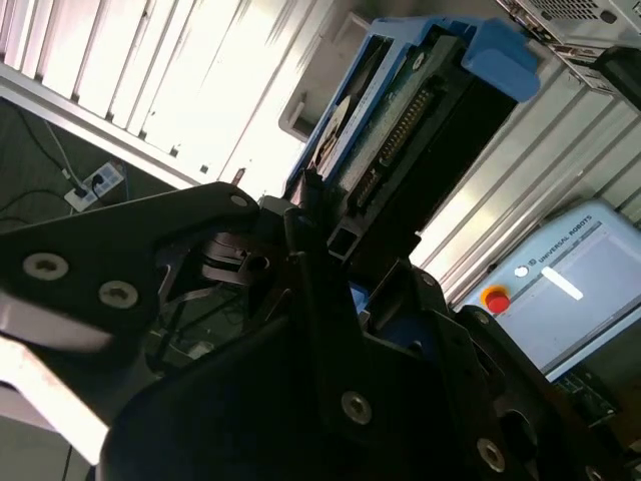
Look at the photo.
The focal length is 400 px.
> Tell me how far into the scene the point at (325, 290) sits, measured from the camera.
approximately 8.7 centimetres
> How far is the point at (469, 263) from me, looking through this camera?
approximately 55.7 centimetres
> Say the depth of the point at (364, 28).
approximately 39.2 centimetres
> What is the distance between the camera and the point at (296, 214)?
approximately 11.7 centimetres
